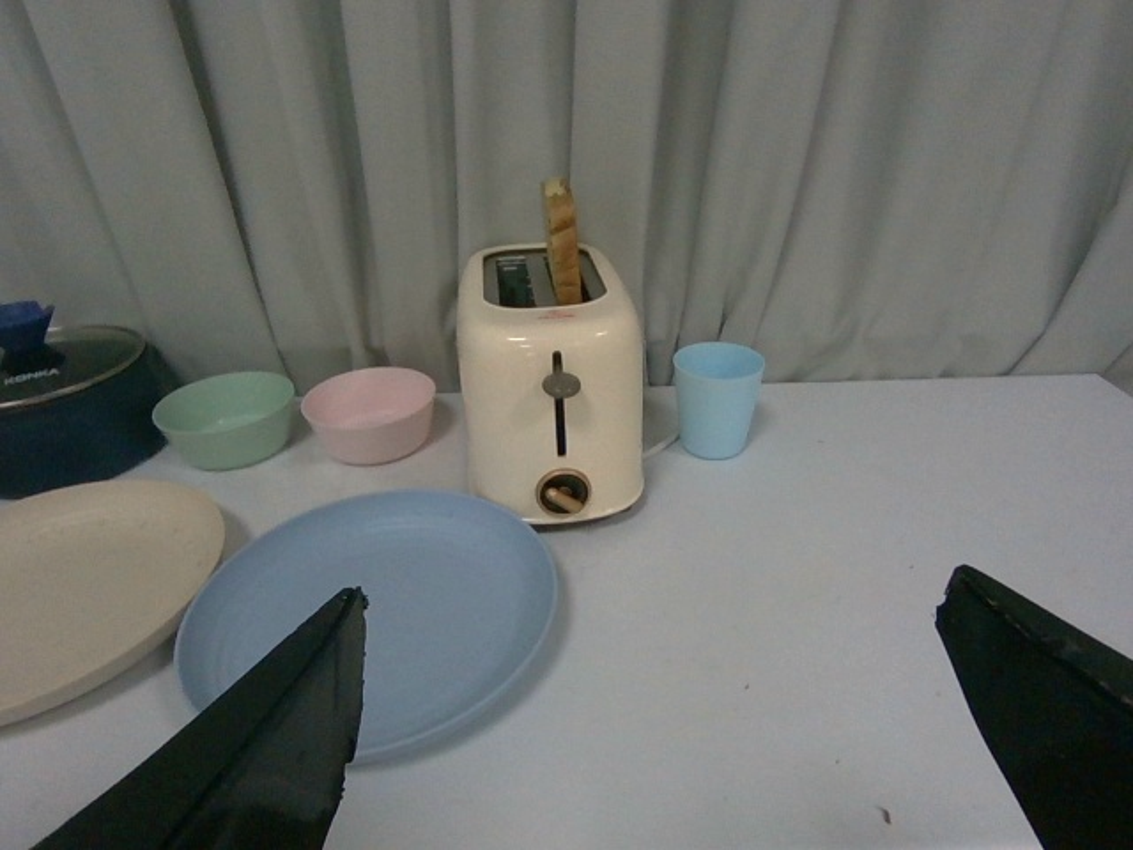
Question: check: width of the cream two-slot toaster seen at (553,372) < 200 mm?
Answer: Yes.

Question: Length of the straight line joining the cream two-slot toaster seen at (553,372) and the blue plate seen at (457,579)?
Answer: About 155 mm.

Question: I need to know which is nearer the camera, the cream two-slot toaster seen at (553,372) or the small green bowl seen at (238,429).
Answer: The cream two-slot toaster.

